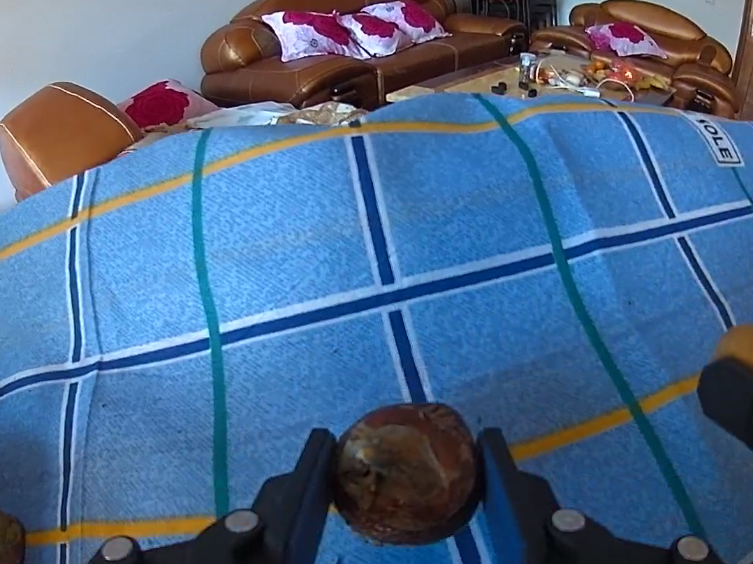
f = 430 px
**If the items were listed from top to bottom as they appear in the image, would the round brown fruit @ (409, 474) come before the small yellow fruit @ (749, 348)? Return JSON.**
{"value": "no"}

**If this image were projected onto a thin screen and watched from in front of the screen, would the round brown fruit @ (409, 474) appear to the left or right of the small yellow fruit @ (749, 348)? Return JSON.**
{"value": "left"}

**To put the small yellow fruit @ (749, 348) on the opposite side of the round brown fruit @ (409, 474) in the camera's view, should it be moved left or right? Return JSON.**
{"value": "left"}

